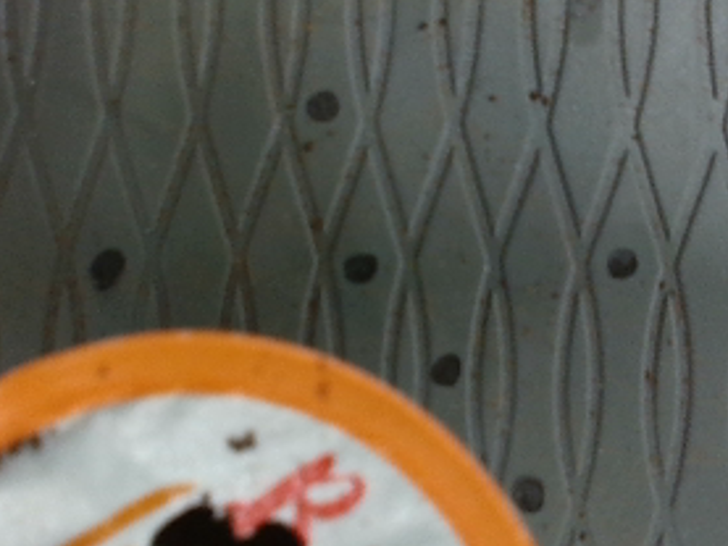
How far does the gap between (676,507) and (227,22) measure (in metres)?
0.075

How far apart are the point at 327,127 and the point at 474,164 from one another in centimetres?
1.7

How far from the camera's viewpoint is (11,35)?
93 millimetres

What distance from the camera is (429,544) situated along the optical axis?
0.051 metres

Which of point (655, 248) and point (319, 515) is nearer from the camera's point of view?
point (319, 515)

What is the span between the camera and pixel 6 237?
0.306 feet

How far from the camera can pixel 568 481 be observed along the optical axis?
92 millimetres

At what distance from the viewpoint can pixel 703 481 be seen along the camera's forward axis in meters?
0.092

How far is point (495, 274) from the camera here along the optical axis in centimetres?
9.2

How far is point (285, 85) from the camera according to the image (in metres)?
0.092

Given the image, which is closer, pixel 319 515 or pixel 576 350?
pixel 319 515

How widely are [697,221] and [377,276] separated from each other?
37 millimetres

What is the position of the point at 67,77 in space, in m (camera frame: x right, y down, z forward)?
(-0.034, -0.022, 0.093)

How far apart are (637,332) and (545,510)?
23mm

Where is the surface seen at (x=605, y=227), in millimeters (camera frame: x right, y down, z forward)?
(28, -5, 92)

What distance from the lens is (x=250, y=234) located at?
93mm

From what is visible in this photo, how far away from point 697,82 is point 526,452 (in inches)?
1.83

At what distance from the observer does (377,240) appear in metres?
0.093

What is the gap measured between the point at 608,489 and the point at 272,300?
0.044 metres

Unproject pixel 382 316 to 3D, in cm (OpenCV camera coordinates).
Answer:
(0.2, 0.5, 9.3)

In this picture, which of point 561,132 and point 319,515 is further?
point 561,132
